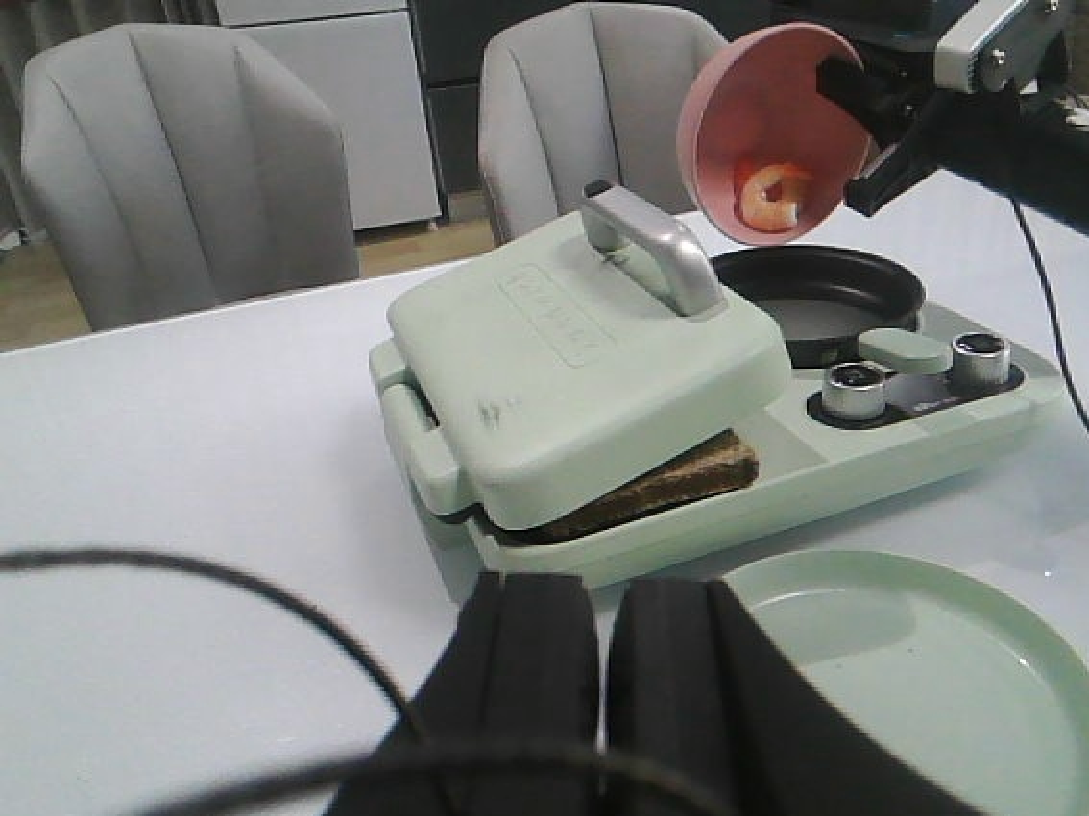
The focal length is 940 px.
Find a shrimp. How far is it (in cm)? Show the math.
Position in the image: (771, 192)
Edge pixels: (770, 231), (773, 164)
Apparent size = sqrt((773 - 770)**2 + (231 - 164)**2) = 67 px
Actual size ~ 4.4 cm
Distance = focal length * actual size / apparent size = 940 * 4.4 / 67 = 61.7 cm
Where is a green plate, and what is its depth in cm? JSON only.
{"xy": [963, 682], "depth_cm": 41.6}
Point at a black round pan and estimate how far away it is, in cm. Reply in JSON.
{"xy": [826, 292], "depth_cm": 67.4}
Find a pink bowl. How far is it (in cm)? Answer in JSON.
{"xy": [753, 106], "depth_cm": 60.4}
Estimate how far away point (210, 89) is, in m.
1.573
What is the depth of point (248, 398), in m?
0.713
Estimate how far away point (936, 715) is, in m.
0.401
